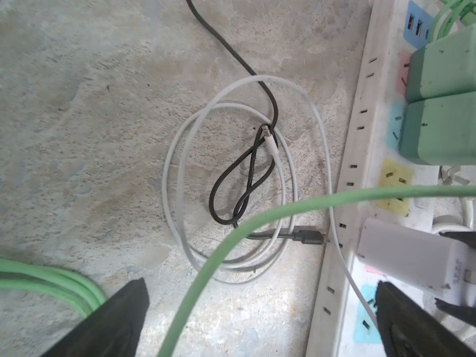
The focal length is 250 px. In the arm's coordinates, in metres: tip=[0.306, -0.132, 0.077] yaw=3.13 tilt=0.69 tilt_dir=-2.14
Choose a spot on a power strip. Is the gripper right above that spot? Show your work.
Power strip: pixel (344, 333)
Going straight down, the gripper lands at: (216, 248)
Offset right in the picture: about 0.079 m
Offset up in the picture: about -0.053 m
Picture right, in the arm's axes = (cos(yaw), sin(yaw)) = (cos(3.13), sin(3.13)) = (-1.000, 0.012)
Picture up, in the arm's axes = (-sin(yaw), cos(yaw)) = (-0.012, -1.000)
Move = offset right * picture right + offset up * picture up = 0.079 * (-1.000, 0.012) + (-0.053) * (-0.012, -1.000) = (-0.078, 0.054) m
Target = tip + move = (0.306, -0.132) + (-0.078, 0.054) = (0.228, -0.078) m
Distance to move = sqrt((-0.078)^2 + 0.054^2) = 0.095 m
Lined up (within 0.02 m)? 0.095 >= 0.02, so no
